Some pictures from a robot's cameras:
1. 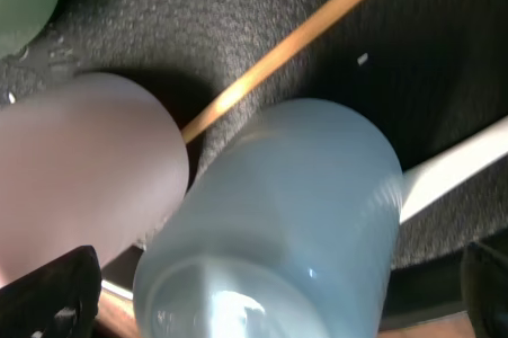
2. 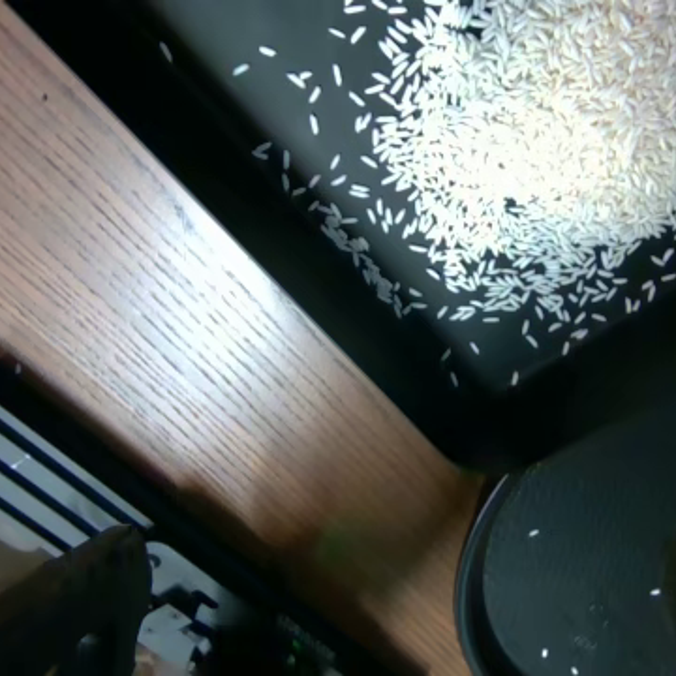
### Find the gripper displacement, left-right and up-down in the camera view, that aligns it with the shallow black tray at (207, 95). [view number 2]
Jog 7.0 centimeters left and 5.7 centimeters up.

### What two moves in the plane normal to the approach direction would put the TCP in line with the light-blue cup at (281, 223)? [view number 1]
0.1 centimeters right and 1.7 centimeters up should do it.

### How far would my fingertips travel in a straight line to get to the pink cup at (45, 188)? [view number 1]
I'd put it at 6.9 centimeters.

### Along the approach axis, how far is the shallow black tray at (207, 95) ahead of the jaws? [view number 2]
The shallow black tray at (207, 95): 15.7 centimeters.

